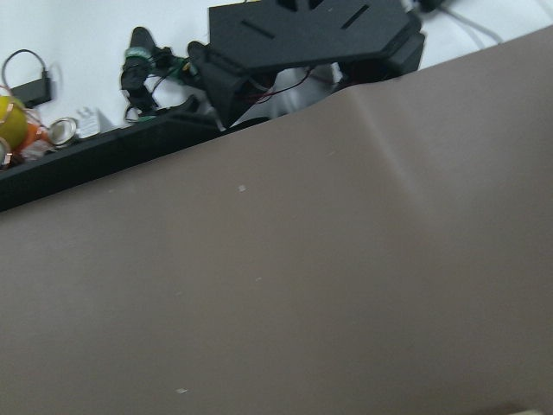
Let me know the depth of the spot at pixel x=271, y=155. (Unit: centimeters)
46 cm
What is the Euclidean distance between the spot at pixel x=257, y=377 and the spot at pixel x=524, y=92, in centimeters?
41 cm
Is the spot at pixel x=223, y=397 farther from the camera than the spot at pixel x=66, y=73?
no
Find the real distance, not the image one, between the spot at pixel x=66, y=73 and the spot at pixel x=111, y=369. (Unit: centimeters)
55 cm
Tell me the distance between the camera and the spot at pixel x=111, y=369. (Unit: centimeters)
40 cm
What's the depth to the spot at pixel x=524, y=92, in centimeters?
44 cm
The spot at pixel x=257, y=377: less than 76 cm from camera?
yes
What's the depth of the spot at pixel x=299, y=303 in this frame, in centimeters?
39 cm
